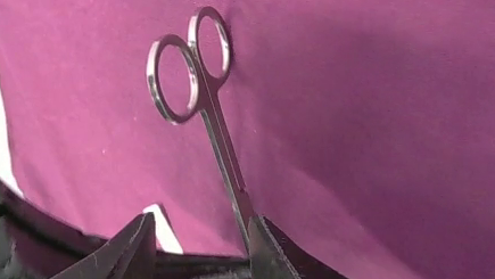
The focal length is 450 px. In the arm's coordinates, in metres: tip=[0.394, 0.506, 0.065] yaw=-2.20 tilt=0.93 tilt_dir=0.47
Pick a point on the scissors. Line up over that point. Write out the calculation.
Scissors: at (205, 84)
Going straight down, the gripper lands at: (284, 181)
Offset right in the picture ≈ -0.031 m
Offset up in the picture ≈ 0.033 m
Picture right, in the arm's axes = (cos(yaw), sin(yaw)) = (cos(-2.20), sin(-2.20)) = (-0.589, -0.808)
Picture up, in the arm's axes = (-sin(yaw), cos(yaw)) = (0.808, -0.589)
Move = offset right × picture right + offset up × picture up = -0.031 × (-0.589, -0.808) + 0.033 × (0.808, -0.589) = (0.045, 0.006) m
Target = tip + move = (0.394, 0.506) + (0.045, 0.006) = (0.439, 0.512) m
Length of the move = √(0.045² + 0.006²) = 0.045 m
Already lined up (within 0.02 m)? 0.045 ≥ 0.02, so no
